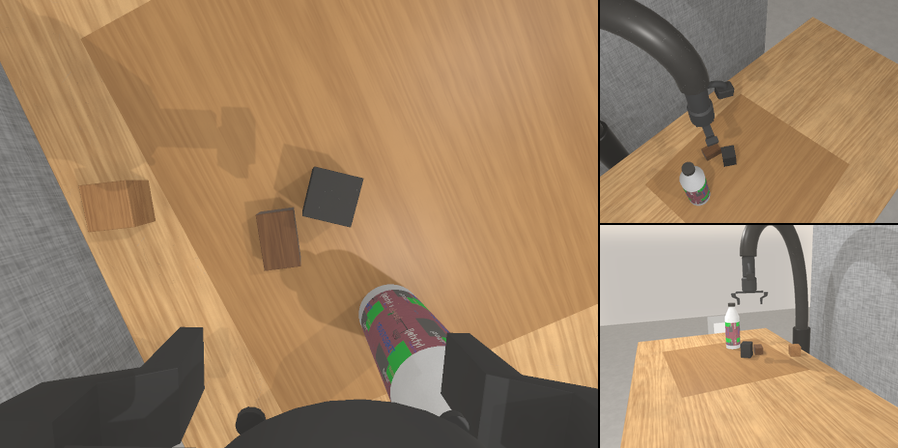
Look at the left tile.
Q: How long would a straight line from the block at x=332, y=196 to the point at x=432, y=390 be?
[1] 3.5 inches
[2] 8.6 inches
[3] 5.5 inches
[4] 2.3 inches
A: 3
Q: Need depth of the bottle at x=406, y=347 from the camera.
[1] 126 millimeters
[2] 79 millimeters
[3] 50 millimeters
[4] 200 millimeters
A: 4
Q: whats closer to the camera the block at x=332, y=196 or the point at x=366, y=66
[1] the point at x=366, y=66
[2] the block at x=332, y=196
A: 2
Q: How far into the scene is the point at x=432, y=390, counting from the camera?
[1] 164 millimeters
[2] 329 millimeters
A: 1
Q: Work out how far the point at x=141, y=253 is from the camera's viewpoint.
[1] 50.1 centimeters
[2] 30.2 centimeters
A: 2
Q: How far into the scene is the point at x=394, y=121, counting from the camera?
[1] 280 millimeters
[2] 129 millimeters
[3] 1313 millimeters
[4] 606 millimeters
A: 1
